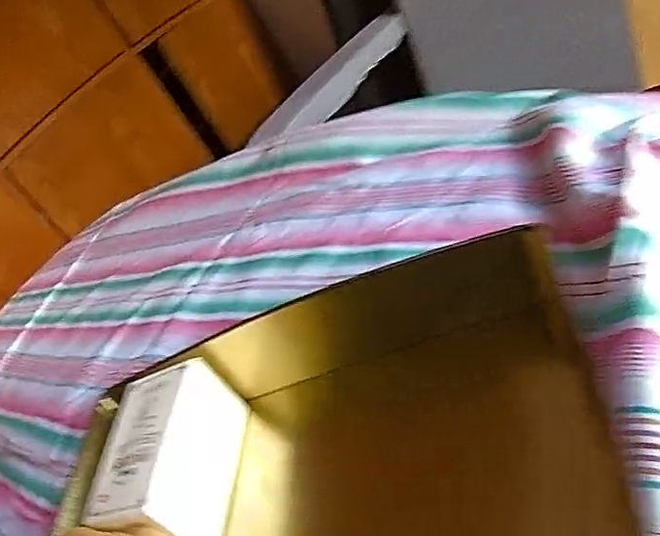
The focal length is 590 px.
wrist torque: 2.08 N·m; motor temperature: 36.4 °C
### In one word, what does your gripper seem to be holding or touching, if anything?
Unclear

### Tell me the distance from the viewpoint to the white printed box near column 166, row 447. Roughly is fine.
around 266 millimetres

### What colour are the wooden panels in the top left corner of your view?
They are orange-brown.

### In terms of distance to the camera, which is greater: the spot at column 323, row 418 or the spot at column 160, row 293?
the spot at column 160, row 293

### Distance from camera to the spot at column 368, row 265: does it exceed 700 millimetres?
no

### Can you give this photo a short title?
Box on striped cloth

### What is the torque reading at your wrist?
My wrist torque reads 2.08 N·m.

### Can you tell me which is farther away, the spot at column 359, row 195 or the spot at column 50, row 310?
the spot at column 50, row 310

